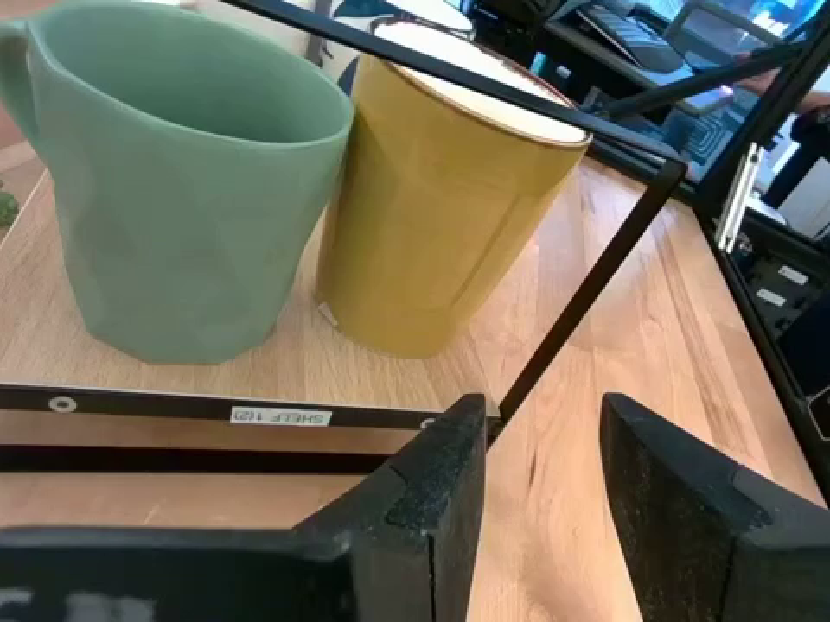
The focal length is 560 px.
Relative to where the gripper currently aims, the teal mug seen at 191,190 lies 95 mm left and 35 mm up.
